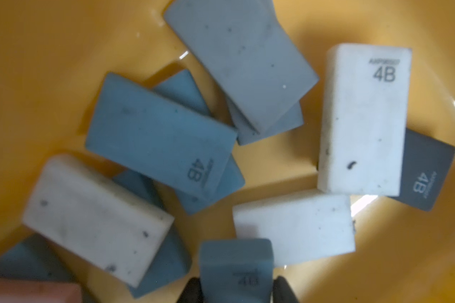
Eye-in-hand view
A sideways reach starts at the blue-grey rectangular eraser at (x=237, y=262) and ends at the white eraser at (x=368, y=70). Which image direction is that, left or right? Right
Which side edge, right or left, could the white eraser at (x=368, y=70) reach only after the longer sideways trip? Left
If the picture were mirrored top-to-bottom, would the white eraser at (x=368, y=70) then sit nearer the bottom edge than the blue-grey rectangular eraser at (x=237, y=262)? Yes
